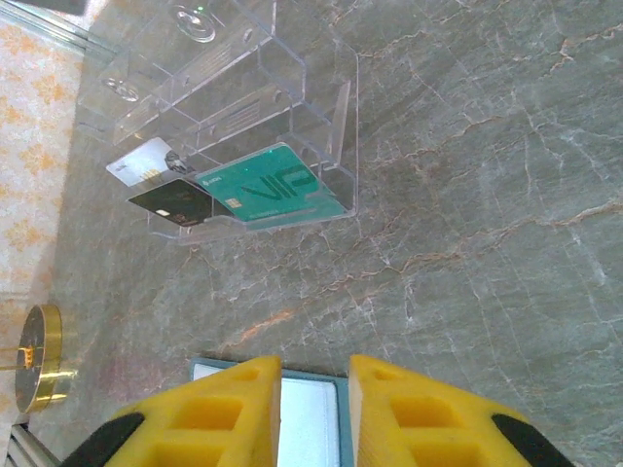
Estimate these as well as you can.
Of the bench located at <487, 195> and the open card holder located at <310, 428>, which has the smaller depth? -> bench
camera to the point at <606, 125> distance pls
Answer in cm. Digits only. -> 14.1
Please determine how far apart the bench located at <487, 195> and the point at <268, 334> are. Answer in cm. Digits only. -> 15.8
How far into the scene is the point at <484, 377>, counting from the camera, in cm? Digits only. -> 15.7
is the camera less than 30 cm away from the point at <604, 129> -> Yes
